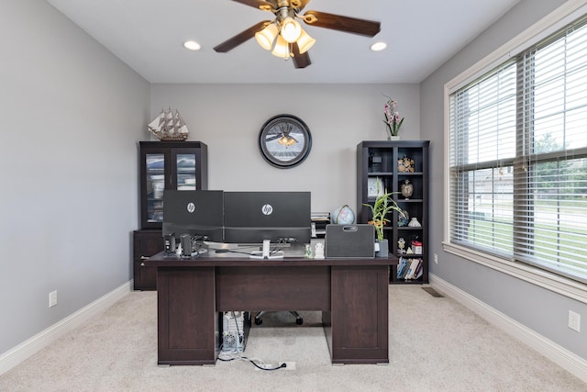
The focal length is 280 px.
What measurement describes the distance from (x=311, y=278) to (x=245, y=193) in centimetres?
78

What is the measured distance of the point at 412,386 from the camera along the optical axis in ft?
5.72

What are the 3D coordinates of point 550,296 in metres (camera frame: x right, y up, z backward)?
(1.90, -0.74, -2.05)

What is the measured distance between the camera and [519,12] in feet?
7.58

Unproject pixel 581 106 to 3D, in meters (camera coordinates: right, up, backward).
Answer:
(1.95, 0.60, -1.89)

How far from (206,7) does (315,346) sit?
2.94 metres

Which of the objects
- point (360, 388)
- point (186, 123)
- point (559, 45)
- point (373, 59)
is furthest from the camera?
point (186, 123)

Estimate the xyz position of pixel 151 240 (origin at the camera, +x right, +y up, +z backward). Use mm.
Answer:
(-1770, -561, -3469)

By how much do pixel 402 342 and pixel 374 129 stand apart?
2831 mm

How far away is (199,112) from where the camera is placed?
13.2ft

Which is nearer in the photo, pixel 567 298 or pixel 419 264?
pixel 567 298

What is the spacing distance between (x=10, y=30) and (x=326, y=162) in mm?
3322

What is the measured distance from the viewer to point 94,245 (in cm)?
286

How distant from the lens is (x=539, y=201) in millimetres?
2199

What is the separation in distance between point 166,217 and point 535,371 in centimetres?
282

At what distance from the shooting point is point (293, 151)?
13.2 feet

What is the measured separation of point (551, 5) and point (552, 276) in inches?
78.2

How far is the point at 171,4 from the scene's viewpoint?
7.56 ft

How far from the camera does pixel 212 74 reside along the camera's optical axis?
3.70m

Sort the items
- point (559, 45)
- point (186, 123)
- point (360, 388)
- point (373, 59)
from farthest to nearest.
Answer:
1. point (186, 123)
2. point (373, 59)
3. point (559, 45)
4. point (360, 388)

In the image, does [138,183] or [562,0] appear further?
[138,183]

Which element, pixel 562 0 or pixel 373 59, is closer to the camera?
pixel 562 0

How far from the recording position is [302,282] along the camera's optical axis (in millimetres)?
2023
